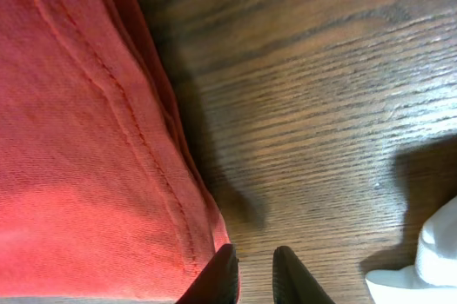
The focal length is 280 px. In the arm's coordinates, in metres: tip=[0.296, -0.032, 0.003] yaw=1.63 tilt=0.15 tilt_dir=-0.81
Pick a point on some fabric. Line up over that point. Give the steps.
Fabric: pixel (101, 222)
Where the gripper would land: (258, 227)
Gap right in the picture ~ -0.065 m
Gap up in the picture ~ -0.004 m
Picture right, in the arm's axes = (cos(yaw), sin(yaw)) = (cos(1.63), sin(1.63)) = (-0.059, 0.998)
Picture up, in the arm's axes = (-sin(yaw), cos(yaw)) = (-0.998, -0.059)
Move = gap right * picture right + gap up * picture up = -0.065 * (-0.059, 0.998) + (-0.004) * (-0.998, -0.059) = (0.008, -0.065) m
New position = tip + move = (0.296, -0.032) + (0.008, -0.065) = (0.304, -0.097) m
Distance to move = sqrt(0.008**2 + (-0.065)**2) = 0.065 m
Lined up before the move (within 0.02 m)? 0.065 >= 0.02, so no
